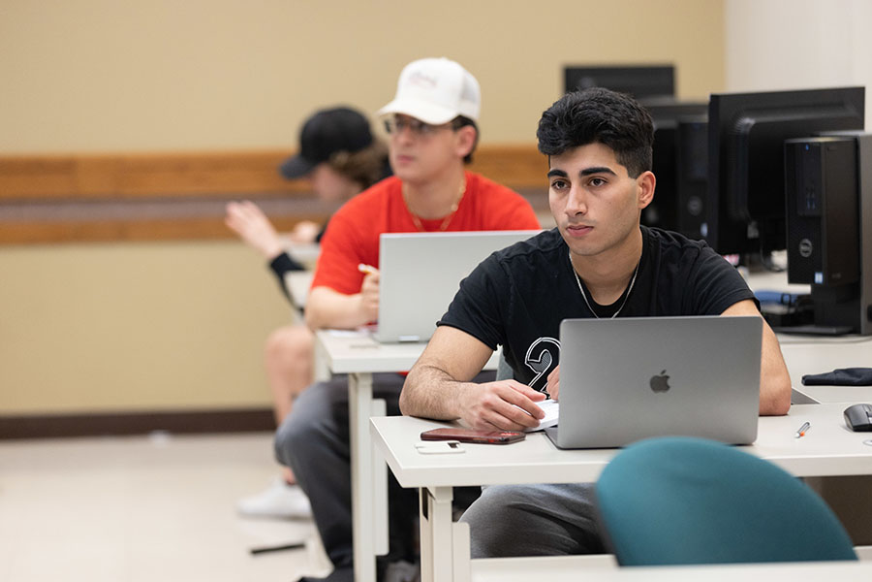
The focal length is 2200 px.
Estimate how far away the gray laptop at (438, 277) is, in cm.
502.8
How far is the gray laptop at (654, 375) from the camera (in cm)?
313.8
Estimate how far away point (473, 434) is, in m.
3.399
